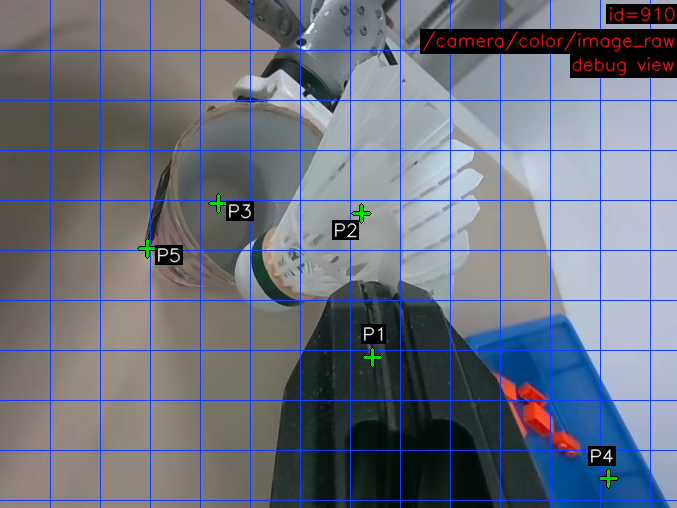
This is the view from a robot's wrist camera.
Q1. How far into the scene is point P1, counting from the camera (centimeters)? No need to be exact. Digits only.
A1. 6

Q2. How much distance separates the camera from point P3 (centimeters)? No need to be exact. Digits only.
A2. 23

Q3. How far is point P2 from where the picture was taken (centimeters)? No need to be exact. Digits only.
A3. 12

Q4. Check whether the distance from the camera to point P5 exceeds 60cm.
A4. No

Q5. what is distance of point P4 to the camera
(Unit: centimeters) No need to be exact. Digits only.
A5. 41

